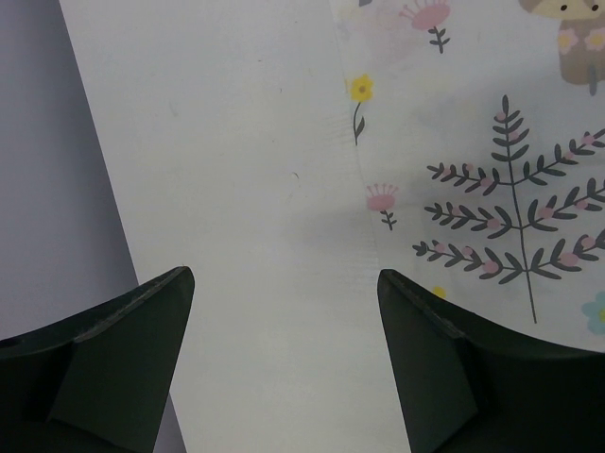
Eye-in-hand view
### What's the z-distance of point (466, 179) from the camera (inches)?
7.7 inches

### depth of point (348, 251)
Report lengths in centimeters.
24.0 centimeters

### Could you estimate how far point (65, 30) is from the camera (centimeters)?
33.3 centimeters

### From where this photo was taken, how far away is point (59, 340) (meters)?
0.075 meters

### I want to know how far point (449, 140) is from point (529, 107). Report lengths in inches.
1.5 inches

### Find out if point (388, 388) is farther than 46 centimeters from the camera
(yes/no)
no

